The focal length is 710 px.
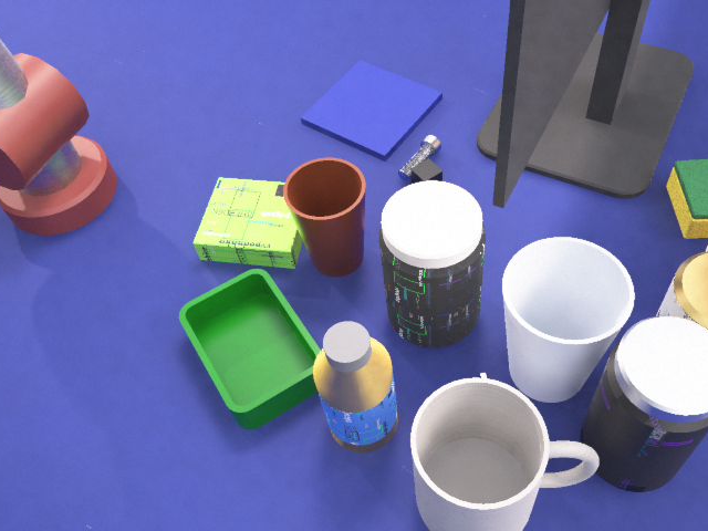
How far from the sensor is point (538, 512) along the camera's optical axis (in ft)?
1.612

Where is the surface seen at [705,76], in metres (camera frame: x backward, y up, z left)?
(-0.730, 0.198, -0.368)

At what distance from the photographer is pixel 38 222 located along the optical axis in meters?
0.670

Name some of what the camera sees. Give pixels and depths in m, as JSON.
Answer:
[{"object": "monitor", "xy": [582, 128], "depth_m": 0.690}, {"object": "jar", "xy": [656, 402], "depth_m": 0.393}, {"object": "tray", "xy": [252, 347], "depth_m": 0.590}, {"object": "bolt", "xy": [420, 155], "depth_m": 0.684}]

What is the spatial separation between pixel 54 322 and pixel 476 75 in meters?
0.488

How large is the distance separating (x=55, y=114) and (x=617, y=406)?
51.2cm

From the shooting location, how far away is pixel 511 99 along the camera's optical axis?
41.1cm

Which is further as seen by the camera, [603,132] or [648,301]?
[603,132]

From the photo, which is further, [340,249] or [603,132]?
[603,132]

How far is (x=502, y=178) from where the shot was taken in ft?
1.528

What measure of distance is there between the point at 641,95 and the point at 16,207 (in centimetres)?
61.5

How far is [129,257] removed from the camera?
664mm

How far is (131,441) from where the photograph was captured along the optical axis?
1.823 ft

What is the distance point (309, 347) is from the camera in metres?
0.561

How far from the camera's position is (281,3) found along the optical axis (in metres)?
0.877

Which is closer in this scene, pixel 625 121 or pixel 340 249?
pixel 340 249

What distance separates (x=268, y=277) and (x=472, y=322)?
17.3 cm

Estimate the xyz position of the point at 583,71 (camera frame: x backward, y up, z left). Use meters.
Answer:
(-0.738, 0.204, -0.242)
